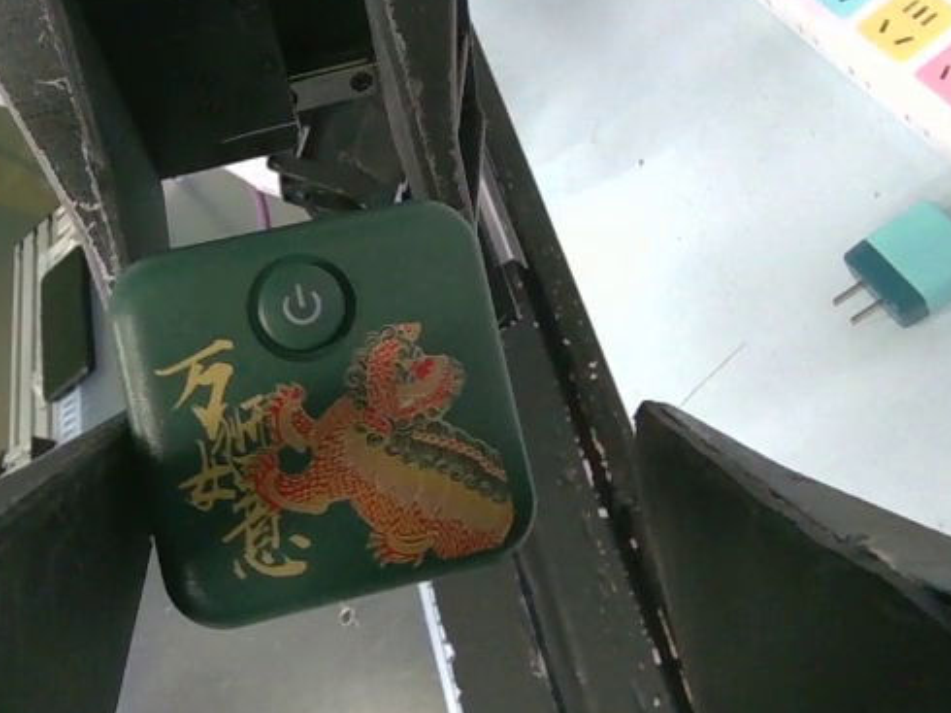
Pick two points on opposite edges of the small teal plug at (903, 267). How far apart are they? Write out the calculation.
Real size ~ 4.4 cm
Opposite edges: (877, 230), (934, 311)
Apparent size = sqrt((934 - 877)**2 + (311 - 230)**2) = 99 px
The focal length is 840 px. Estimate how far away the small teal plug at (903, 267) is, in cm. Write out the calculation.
Distance from the camera = focal length * real size / apparent size = 840 * 4.4 / 99 = 37.3 cm
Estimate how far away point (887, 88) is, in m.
0.41
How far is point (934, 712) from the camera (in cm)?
6.3
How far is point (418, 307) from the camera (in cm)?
12.2
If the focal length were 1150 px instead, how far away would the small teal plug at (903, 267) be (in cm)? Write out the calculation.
Distance from the camera = focal length * real size / apparent size = 1150 * 4.4 / 99 = 51.1 cm
